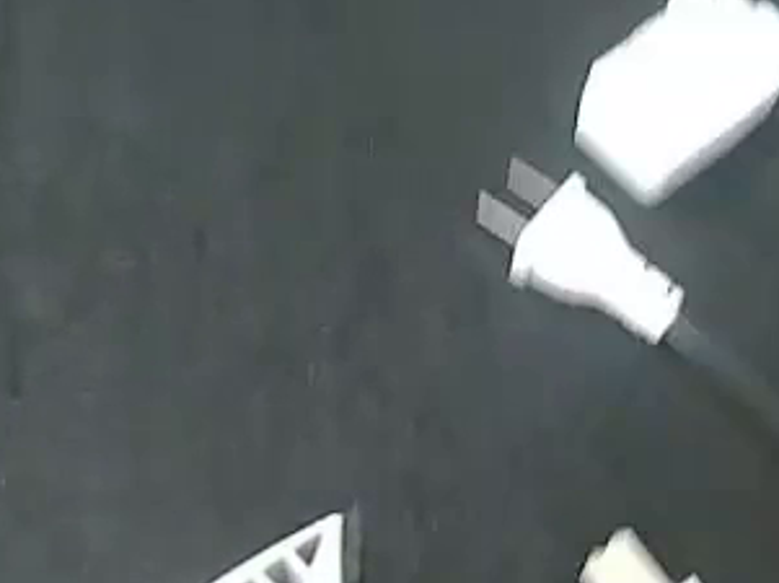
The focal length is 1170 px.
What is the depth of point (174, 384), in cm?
26.0
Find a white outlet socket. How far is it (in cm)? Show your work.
Position in the image: (681, 94)
Edge pixels: (632, 31), (741, 138)
Span in pixels = √((741 − 632)² + (138 − 31)²) = 153 px
Physical span ≈ 3.8 cm
Depth = focal length × physical span ÷ span in pixels = 1170 × 3.8 ÷ 153 = 29.1 cm
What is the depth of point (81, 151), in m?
0.28
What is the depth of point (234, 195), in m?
0.28
